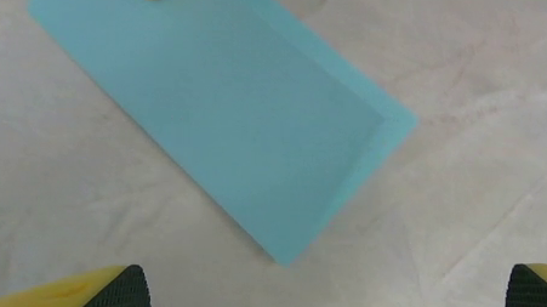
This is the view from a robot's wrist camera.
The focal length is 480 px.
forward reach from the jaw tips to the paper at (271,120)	8.1 cm.
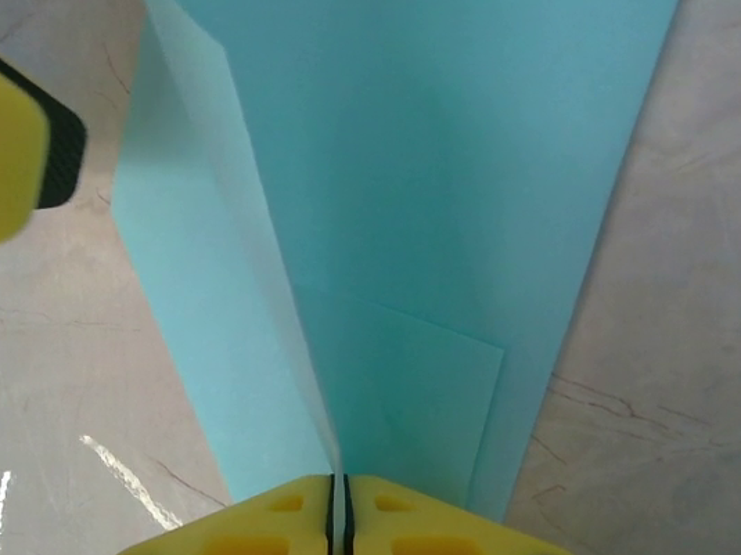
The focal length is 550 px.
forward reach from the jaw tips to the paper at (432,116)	2.0 cm.
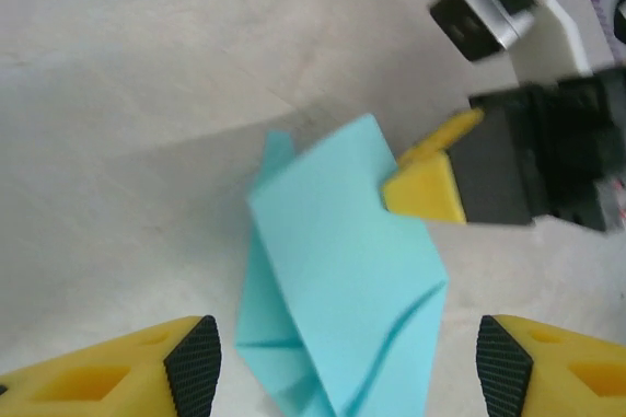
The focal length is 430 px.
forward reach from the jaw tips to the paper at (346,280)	8.1 cm.
